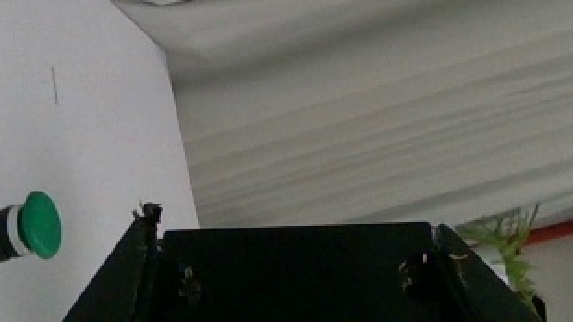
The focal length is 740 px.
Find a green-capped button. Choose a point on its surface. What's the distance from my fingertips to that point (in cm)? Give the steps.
Where the fingertips would meet: at (282, 220), depth: about 10.2 cm
Green-capped button: at (37, 217), depth: about 41.5 cm
Ahead = object depth - fingertip depth = 41.5 - 10.2 = 31.3 cm
Right of the fingertips: about -11.0 cm
Down from the fingertips: about 6.4 cm
Distance = sqrt(ahead^2 + right^2 + down^2) = sqrt(31.3^2 + (-11.0)^2 + 6.4^2) = 33.8 cm
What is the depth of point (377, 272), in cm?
8.6
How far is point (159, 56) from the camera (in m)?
1.016
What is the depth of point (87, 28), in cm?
77.4
